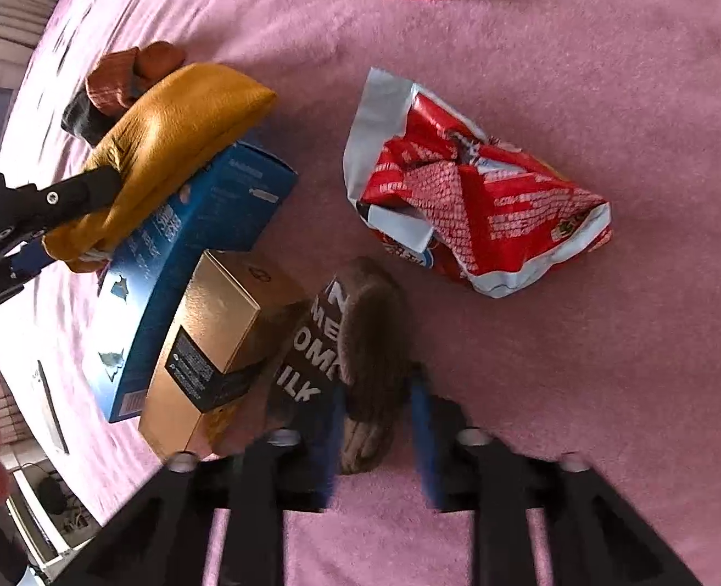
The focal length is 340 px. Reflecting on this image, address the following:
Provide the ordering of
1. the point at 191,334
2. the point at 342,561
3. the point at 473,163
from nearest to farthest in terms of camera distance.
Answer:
the point at 473,163, the point at 191,334, the point at 342,561

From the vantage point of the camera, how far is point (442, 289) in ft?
0.406

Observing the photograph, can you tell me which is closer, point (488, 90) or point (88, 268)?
point (488, 90)

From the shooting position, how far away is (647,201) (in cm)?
9.2

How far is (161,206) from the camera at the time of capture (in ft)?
0.394

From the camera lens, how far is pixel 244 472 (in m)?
0.065

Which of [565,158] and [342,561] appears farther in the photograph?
[342,561]

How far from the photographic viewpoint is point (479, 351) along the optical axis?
120 mm

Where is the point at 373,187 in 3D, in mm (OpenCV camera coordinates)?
(4, -33, 103)

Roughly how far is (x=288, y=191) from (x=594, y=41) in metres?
0.158

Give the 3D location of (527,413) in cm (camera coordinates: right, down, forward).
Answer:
(6.5, 4.8, 11.5)

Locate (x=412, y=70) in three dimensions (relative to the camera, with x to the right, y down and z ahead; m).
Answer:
(0.021, -0.095, 0.119)

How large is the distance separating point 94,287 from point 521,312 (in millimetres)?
310

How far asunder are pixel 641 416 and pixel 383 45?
0.649 ft

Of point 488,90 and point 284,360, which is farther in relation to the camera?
point 284,360

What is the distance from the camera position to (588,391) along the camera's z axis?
0.346 feet

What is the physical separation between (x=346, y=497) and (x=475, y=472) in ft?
0.334

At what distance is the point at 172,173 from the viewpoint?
4.12 inches

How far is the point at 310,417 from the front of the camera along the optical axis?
90mm

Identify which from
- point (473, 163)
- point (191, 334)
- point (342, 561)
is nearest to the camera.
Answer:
point (473, 163)

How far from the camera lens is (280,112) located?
0.144 meters

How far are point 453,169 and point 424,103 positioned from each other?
28 millimetres

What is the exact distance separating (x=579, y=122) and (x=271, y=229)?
14.1 centimetres
